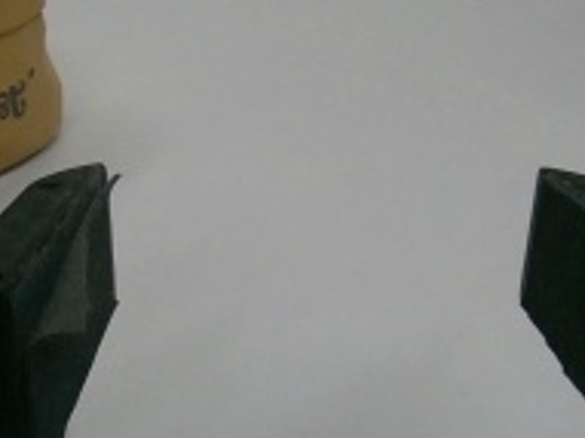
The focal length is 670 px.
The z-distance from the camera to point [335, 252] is 248 millimeters.
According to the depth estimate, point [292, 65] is 348 millimeters from the camera.
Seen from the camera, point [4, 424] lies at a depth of 71 millimeters.
